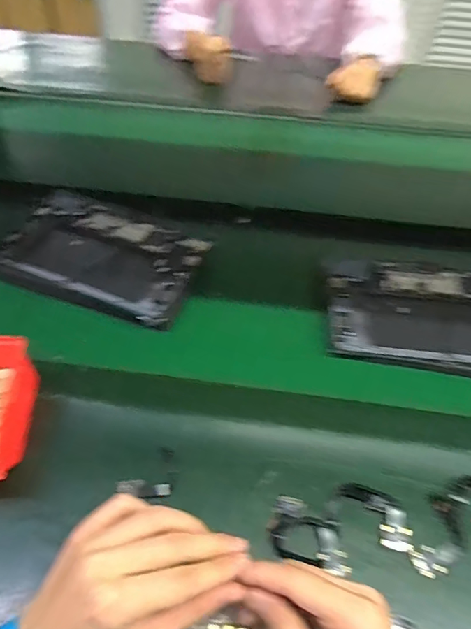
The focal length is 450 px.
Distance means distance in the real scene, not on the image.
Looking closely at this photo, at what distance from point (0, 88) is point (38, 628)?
3.542 ft

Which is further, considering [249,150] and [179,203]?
[249,150]

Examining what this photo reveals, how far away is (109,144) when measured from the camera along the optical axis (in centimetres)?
125.7

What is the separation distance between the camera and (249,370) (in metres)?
0.666

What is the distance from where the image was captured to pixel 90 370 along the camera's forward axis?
46.8 cm

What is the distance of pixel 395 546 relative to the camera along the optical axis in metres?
0.385

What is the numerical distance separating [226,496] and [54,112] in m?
1.081

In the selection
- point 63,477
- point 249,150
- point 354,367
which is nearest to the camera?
point 63,477

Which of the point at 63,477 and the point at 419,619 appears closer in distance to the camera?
the point at 419,619

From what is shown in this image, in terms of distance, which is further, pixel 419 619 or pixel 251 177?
pixel 251 177

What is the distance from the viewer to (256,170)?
1360mm

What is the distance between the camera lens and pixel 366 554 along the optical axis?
0.378 m

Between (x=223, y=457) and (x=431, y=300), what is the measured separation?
346 millimetres

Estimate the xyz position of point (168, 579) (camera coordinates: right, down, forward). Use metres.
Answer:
(-0.039, 0.154, 0.244)

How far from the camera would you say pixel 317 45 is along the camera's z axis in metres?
1.314

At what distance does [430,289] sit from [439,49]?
210.0 centimetres

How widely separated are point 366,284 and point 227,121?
33.74 inches

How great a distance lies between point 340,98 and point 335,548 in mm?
882

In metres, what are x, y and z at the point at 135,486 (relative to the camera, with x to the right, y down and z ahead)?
(-0.090, 0.156, 0.387)

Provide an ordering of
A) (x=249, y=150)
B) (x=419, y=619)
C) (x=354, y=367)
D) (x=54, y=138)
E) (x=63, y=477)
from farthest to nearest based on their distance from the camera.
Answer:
(x=249, y=150) → (x=54, y=138) → (x=354, y=367) → (x=63, y=477) → (x=419, y=619)

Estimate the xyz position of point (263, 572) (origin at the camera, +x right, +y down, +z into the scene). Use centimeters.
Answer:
(1.8, 16.2, 26.8)

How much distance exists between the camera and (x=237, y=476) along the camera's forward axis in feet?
1.331

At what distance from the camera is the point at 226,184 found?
4.579 feet
